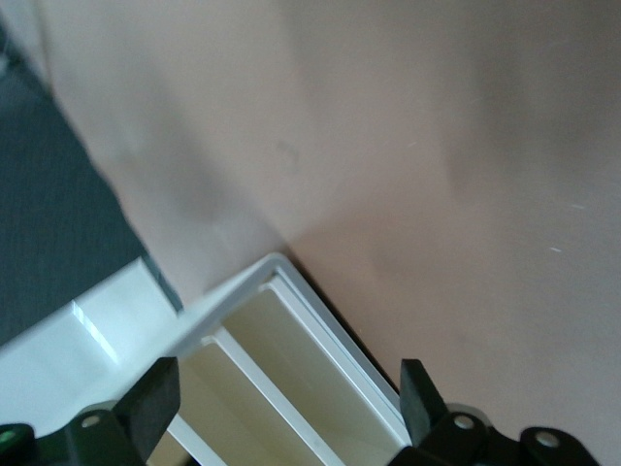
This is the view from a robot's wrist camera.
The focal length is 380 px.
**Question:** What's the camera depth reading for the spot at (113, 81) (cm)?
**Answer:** 39.0 centimeters or so.

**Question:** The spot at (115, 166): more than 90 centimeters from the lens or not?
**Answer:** nope

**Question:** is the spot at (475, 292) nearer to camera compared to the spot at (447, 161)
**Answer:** nope

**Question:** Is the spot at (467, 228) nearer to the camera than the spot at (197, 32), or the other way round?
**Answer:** The spot at (467, 228) is nearer.

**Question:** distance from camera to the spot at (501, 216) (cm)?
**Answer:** About 18.5 centimeters from the camera.

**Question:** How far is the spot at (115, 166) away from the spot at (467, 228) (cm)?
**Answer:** Approximately 51.5 centimeters.

